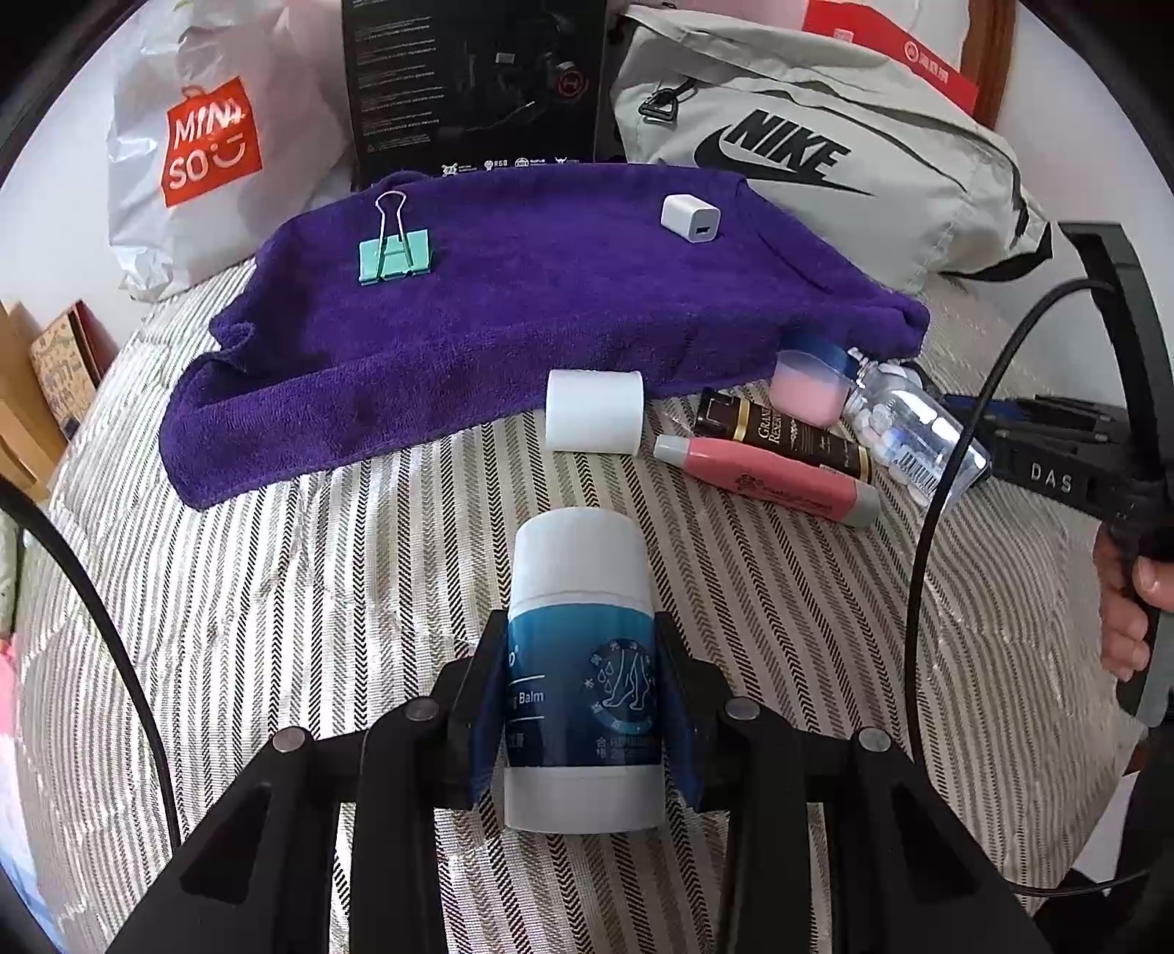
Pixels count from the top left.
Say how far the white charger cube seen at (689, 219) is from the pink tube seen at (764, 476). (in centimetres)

19

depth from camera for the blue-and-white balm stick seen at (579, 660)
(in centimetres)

9

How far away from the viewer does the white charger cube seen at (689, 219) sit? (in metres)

0.23

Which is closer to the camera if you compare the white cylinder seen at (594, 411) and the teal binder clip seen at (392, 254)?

white cylinder

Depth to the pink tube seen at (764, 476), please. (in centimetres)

14

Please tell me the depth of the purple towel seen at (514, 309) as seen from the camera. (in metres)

0.20

